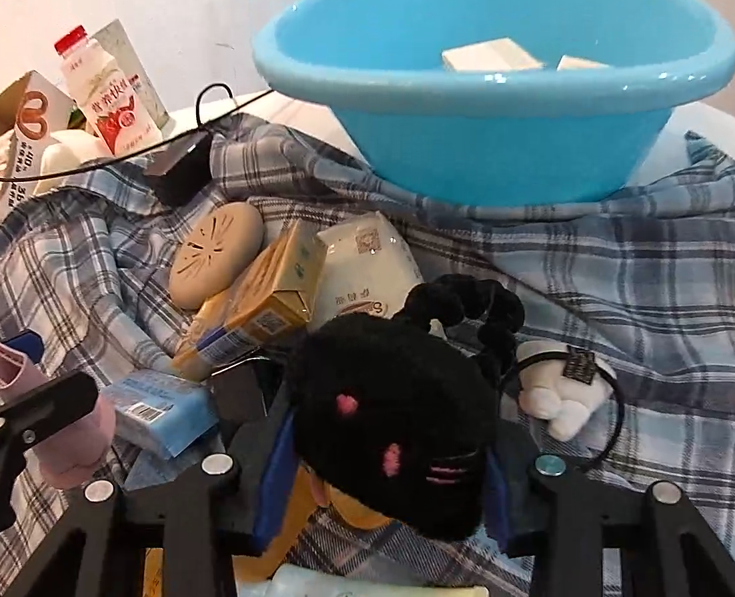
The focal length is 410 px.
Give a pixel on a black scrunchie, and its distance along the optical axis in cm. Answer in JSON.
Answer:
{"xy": [467, 302], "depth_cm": 14.0}

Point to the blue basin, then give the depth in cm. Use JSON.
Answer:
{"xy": [500, 102], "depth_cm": 11.6}

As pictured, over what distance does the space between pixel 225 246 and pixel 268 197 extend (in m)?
0.051

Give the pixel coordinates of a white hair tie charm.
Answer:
(560, 392)

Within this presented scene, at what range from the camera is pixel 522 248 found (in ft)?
0.593

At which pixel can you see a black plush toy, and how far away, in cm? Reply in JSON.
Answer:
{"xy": [393, 415], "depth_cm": 8.6}

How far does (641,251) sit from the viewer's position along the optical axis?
17.5cm

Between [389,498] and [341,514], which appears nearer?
[389,498]

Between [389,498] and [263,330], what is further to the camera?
[263,330]

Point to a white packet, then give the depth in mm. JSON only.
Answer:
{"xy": [370, 265], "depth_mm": 196}

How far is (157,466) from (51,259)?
197 millimetres

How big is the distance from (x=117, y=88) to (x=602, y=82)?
1.488 ft

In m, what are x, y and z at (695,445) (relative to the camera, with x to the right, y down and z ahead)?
(0.147, 0.069, 0.132)

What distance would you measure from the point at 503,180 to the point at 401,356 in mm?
131

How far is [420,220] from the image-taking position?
20.1cm

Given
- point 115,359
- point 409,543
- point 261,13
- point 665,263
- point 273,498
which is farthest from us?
point 261,13

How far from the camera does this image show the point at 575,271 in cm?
18.3

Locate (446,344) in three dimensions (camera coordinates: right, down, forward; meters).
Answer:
(0.018, 0.011, 0.094)

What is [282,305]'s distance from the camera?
153 millimetres

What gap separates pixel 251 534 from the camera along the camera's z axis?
6.4cm

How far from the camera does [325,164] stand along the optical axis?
23.0 centimetres

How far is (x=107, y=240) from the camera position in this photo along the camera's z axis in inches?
11.23
